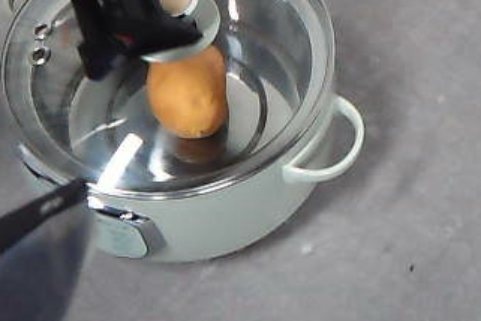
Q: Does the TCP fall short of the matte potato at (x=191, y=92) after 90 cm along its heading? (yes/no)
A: no
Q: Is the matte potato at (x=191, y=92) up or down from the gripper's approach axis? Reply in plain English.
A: Shift down.
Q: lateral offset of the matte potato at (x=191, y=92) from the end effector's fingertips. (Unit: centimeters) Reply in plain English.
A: Should be 9.8 cm left.
